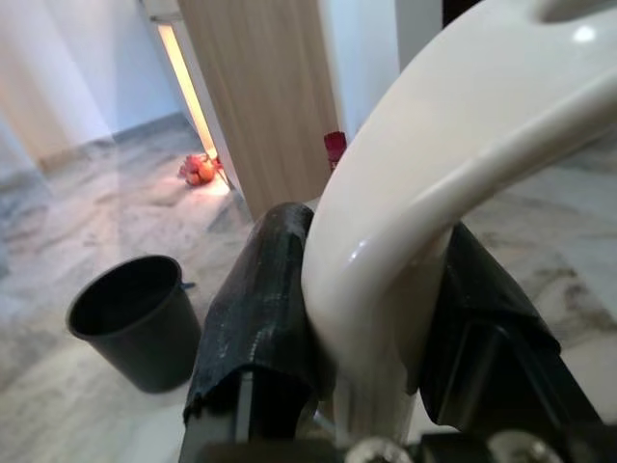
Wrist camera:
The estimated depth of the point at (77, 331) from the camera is 88 cm.
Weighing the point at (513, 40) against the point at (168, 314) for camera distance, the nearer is the point at (513, 40).
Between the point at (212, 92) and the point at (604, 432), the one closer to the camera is the point at (604, 432).
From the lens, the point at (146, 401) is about 98 cm away.
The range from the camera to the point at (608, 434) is 7 cm.
